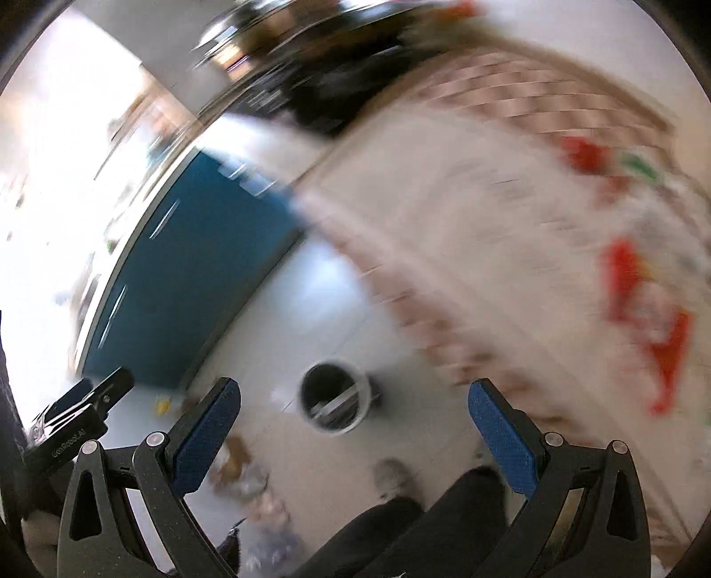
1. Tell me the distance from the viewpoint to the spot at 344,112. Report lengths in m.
0.47
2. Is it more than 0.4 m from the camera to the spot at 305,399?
yes
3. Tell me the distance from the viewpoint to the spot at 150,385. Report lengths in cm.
119
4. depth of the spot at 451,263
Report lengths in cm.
28
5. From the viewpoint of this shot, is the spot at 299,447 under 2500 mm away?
yes
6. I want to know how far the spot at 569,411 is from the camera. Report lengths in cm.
19
